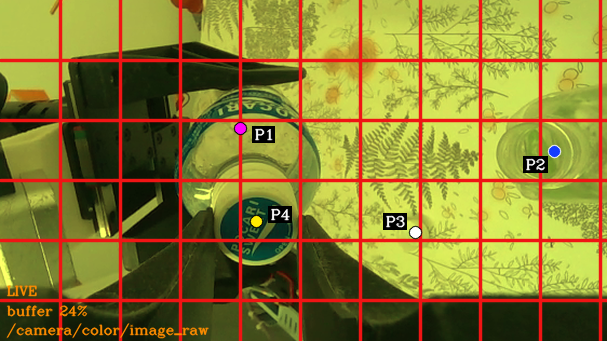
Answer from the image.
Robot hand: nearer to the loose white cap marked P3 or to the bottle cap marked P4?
bottle cap
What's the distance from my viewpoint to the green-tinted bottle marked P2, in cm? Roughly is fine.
18
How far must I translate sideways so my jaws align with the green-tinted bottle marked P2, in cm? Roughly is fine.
right: 13
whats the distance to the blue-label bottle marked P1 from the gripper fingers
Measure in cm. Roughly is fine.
4
